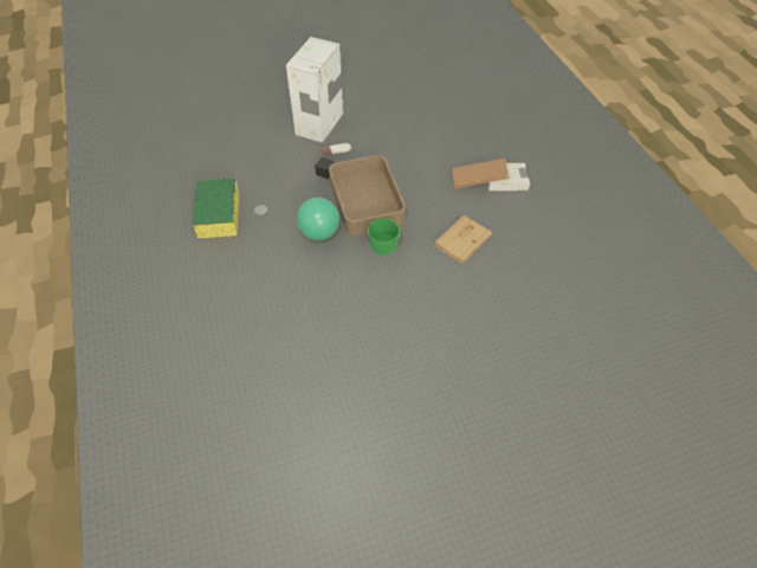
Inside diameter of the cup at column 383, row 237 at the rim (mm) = 47
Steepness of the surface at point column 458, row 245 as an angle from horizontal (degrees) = 0
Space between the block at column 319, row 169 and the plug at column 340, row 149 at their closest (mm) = 28
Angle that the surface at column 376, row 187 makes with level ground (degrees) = 0
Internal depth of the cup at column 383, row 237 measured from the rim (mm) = 32
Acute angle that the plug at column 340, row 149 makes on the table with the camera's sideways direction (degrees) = 15
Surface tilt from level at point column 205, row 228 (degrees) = 88
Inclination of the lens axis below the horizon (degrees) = 54
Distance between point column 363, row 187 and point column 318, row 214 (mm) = 148
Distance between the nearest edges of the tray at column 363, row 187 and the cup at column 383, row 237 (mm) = 6
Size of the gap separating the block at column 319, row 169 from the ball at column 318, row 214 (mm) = 90
